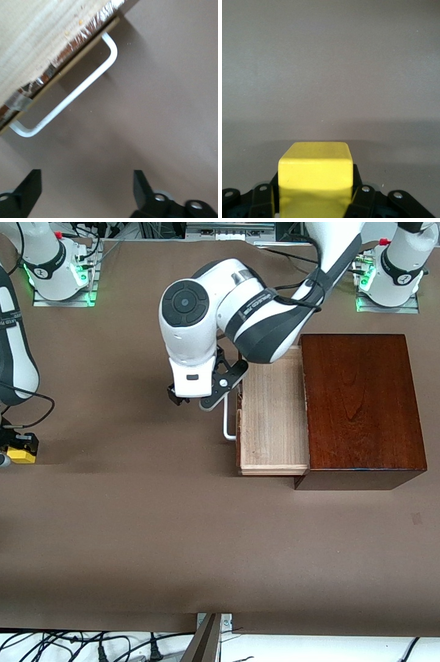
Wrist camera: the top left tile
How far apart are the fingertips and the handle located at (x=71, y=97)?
95 mm.
